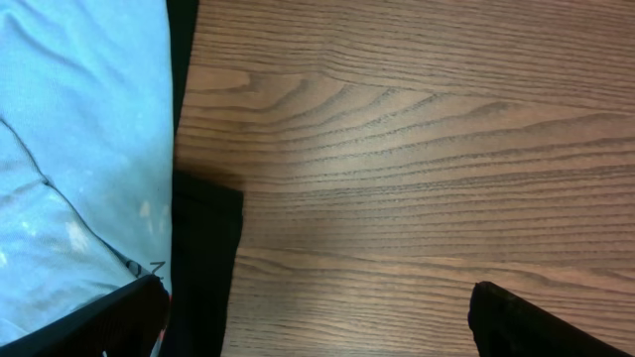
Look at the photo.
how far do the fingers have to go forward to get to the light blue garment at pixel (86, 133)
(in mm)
125
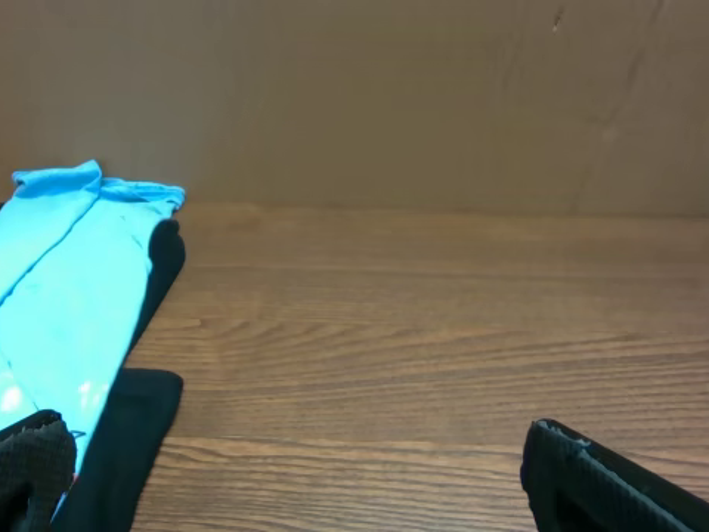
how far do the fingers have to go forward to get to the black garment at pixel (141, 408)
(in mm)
163
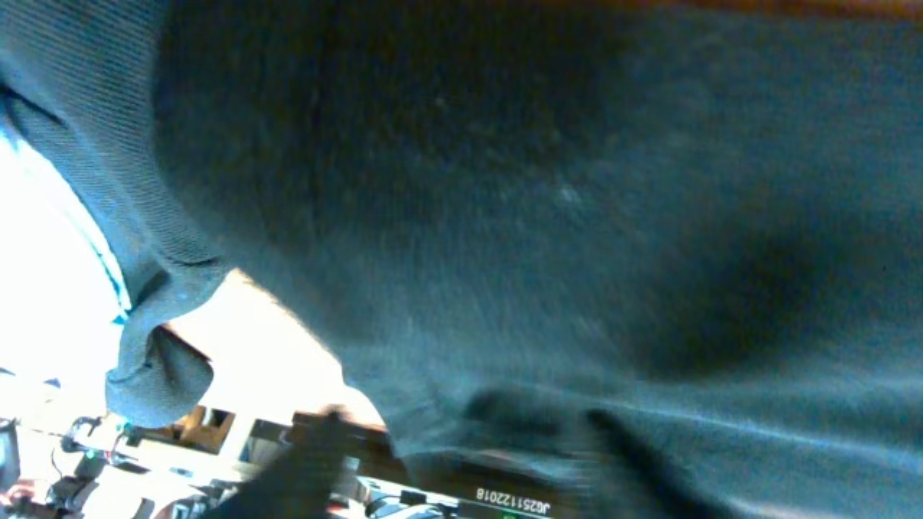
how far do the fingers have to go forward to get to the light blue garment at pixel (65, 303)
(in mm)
65
